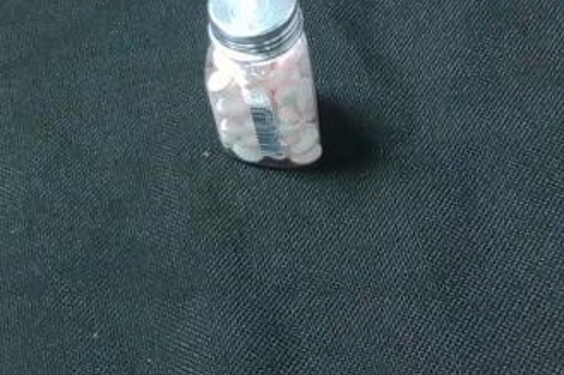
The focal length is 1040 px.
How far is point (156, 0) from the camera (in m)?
0.470
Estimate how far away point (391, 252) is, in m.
0.388
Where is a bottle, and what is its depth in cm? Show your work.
Pixel: (261, 77)
Edges: (205, 78), (310, 61)
Span in pixels = √((310 - 205)² + (78 - 61)²) = 106 px
Physical span ≈ 4.0 cm
Depth = focal length · physical span / span in pixels = 1040 · 4.0 / 106 = 39.2 cm
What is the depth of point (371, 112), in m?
0.422
